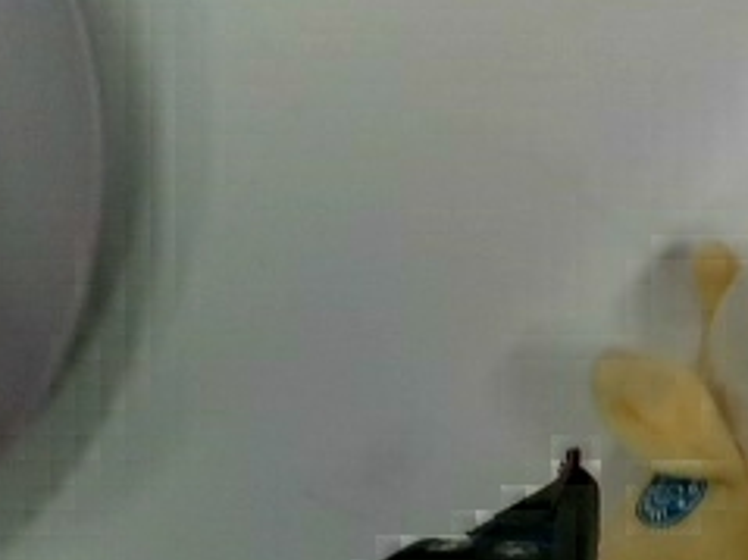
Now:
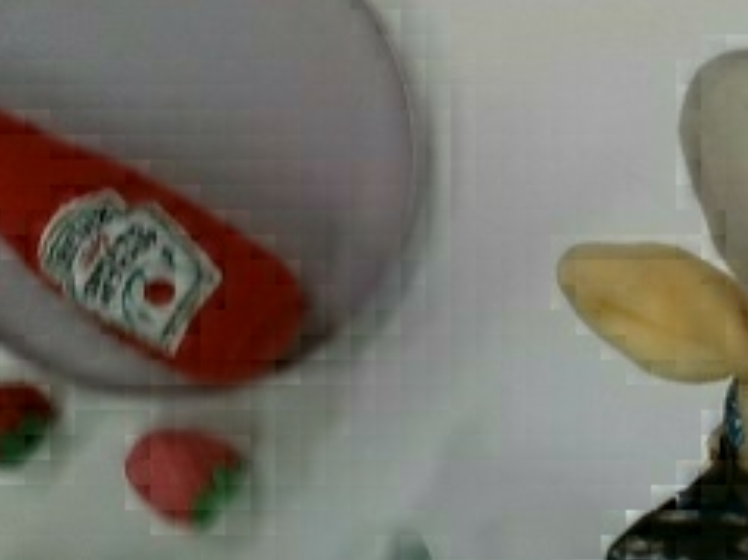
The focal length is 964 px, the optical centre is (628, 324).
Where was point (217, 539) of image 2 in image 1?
out of view
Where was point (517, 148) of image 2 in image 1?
out of view
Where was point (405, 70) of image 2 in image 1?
out of view
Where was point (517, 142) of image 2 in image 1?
out of view
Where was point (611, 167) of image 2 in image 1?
out of view
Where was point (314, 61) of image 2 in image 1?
out of view
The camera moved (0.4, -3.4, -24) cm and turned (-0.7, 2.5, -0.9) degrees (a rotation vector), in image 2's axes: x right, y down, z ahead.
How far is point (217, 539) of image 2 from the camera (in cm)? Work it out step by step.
Match in image 1: out of view, so can't triangulate
Estimated depth: about 46.0 cm
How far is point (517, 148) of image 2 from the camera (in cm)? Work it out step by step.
Match in image 1: out of view, so can't triangulate
Estimated depth: about 46.1 cm
